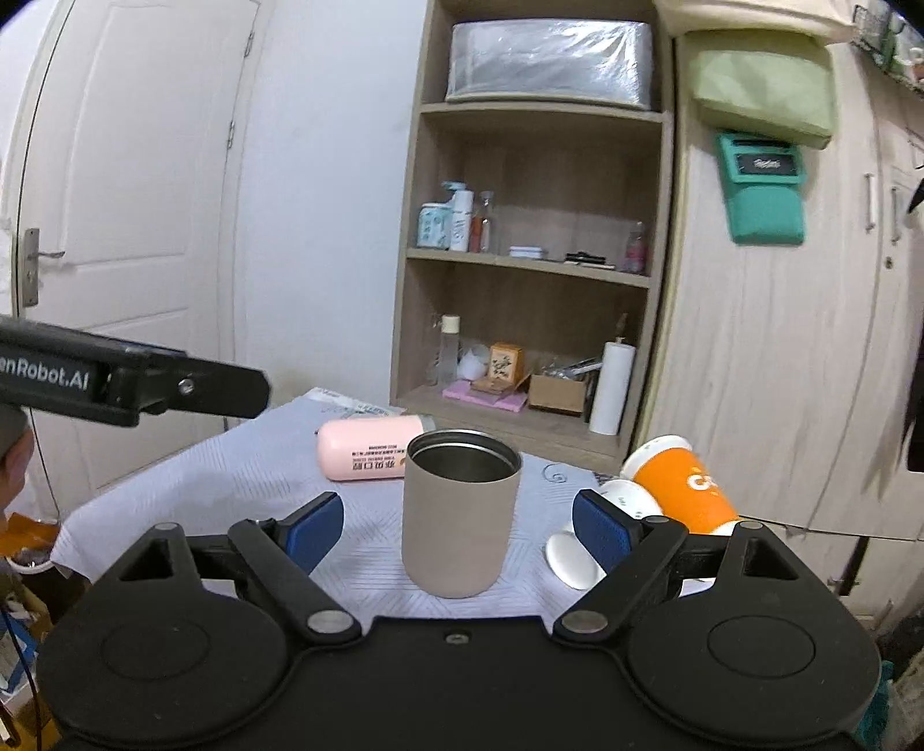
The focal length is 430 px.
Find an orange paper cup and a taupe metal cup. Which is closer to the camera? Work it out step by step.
Orange paper cup: at (665, 465), depth ≈ 36.7 cm
Taupe metal cup: at (440, 551), depth ≈ 26.6 cm
Depths: 26.6 < 36.7
Answer: taupe metal cup
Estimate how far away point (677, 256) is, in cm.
58.0
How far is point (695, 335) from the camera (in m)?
0.595
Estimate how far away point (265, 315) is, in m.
1.400
